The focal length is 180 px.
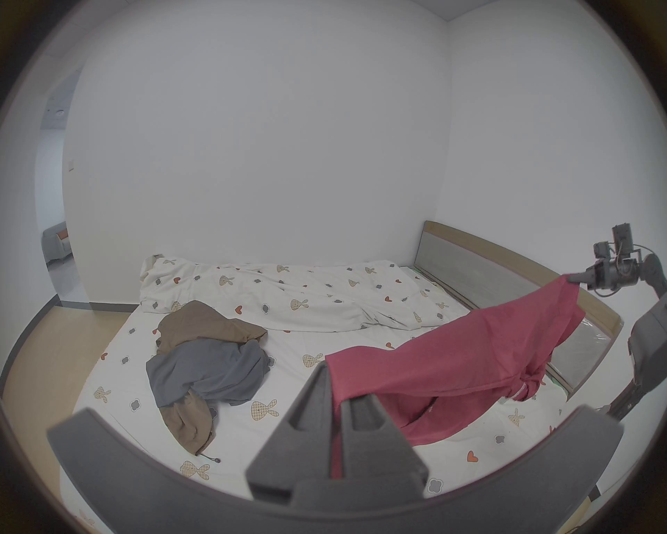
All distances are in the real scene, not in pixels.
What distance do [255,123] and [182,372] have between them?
117.1cm

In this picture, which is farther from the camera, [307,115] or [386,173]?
[386,173]

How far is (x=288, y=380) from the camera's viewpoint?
1.717 feet

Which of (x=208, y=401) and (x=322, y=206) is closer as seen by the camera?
(x=208, y=401)

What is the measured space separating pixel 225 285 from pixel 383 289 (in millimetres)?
886

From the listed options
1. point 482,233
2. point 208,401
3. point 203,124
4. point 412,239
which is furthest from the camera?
point 412,239

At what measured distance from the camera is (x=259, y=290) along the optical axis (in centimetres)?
85.2

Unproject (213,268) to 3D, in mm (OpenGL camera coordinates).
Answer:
(-705, -1, -941)

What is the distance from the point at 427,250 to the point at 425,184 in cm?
53.5

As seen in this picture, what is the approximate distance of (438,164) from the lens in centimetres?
122.1

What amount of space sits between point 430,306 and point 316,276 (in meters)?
0.676

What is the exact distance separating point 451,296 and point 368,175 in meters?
1.008

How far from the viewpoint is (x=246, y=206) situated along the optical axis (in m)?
0.977

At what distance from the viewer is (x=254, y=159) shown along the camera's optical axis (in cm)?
87.9

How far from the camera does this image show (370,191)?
45.82 inches

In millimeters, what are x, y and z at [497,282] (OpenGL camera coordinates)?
(956, -83, -814)

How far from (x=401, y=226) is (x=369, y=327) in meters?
0.898

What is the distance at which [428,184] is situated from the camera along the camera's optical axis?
126.9 centimetres

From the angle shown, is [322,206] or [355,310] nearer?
[355,310]

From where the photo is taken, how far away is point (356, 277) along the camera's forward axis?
3.636 ft

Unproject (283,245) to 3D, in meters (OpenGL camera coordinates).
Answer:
(-0.323, 0.145, -1.138)

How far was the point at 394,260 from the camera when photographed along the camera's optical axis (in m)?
1.458

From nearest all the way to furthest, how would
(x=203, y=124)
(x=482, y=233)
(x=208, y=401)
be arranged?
1. (x=208, y=401)
2. (x=203, y=124)
3. (x=482, y=233)
